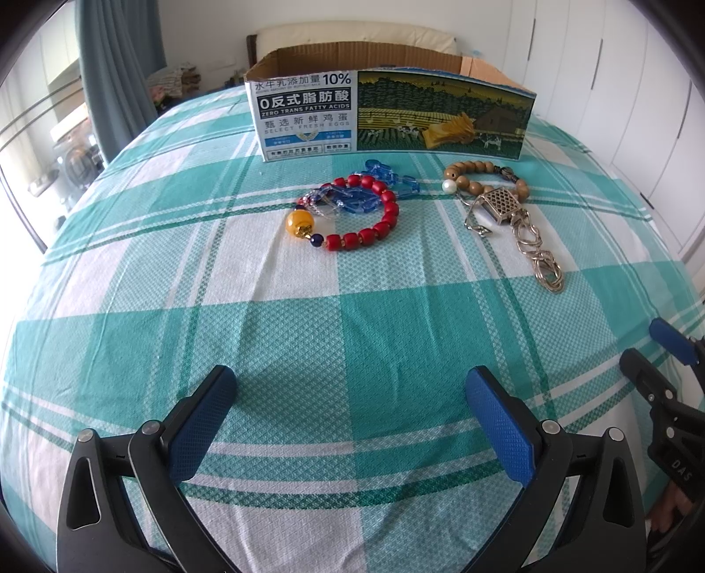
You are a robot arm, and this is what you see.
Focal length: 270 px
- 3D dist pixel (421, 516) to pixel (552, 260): 0.165 m.
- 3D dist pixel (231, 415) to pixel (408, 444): 0.075 m.
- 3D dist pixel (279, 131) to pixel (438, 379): 0.221 m.
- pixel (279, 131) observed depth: 0.199 m.
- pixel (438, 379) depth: 0.111 m.
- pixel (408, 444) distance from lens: 0.095 m.
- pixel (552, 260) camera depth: 0.142 m.
